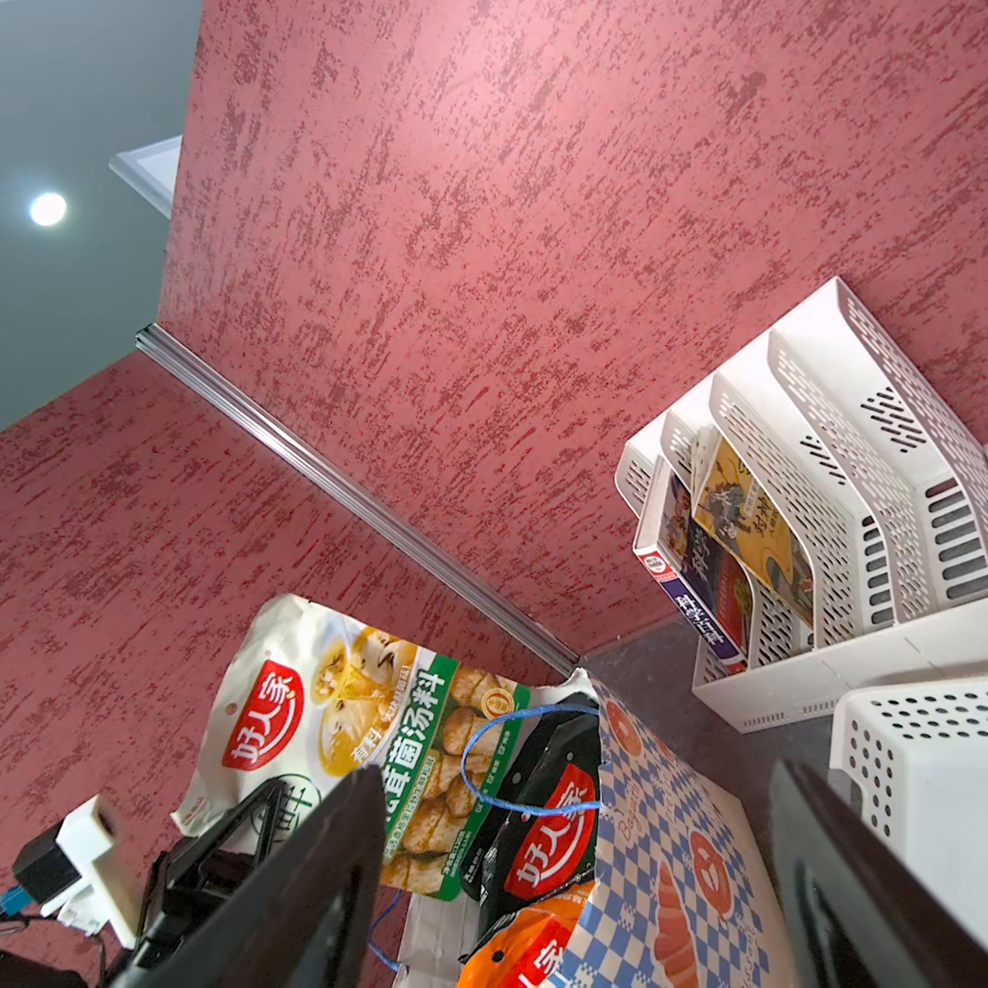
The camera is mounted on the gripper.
Prompt: Which way is the bag seen at (335, 697), left or right of the gripper jaws?
Response: Left

Prompt: How far must the end effector move forward until its tips are level with the bag seen at (335, 697)?
Response: 25.7 centimeters

